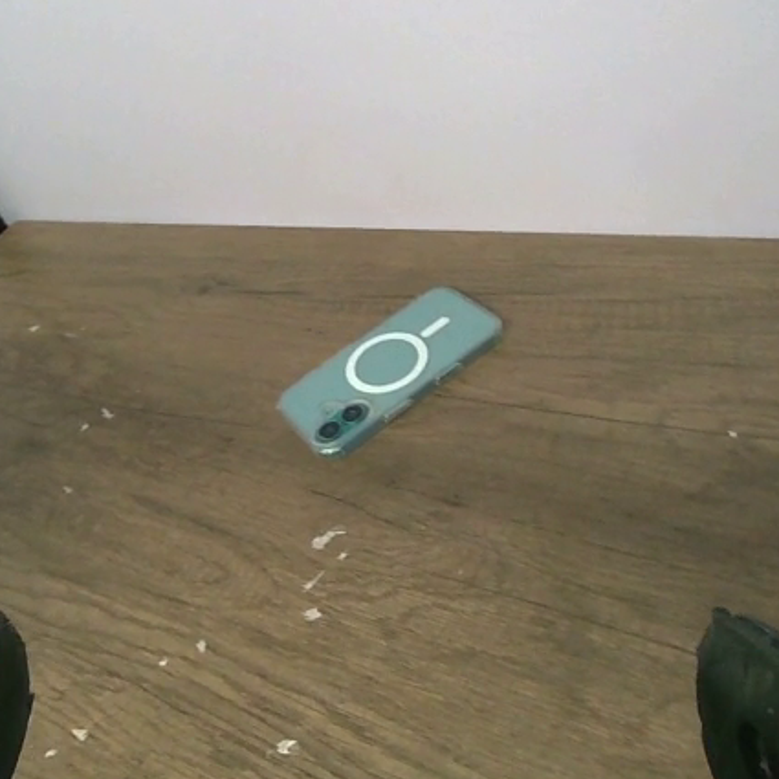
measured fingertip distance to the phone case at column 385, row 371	38.2 centimeters
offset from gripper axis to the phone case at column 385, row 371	1.6 centimeters right, 11.2 centimeters down
